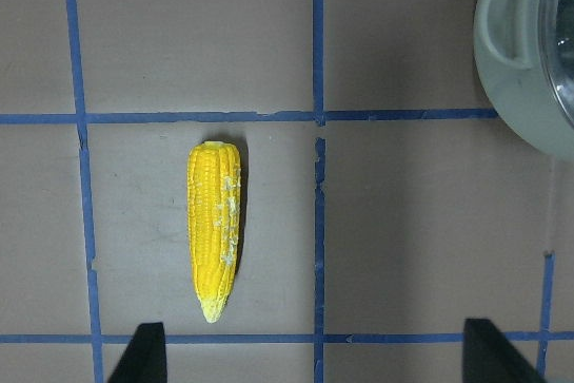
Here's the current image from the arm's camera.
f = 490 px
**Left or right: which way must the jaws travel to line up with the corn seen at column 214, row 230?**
left

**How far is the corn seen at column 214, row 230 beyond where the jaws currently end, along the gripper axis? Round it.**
30 cm

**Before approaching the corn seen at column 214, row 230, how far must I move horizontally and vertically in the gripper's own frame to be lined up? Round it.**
left 7 cm, down 4 cm

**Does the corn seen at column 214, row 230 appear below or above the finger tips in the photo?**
above

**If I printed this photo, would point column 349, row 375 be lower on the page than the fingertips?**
yes

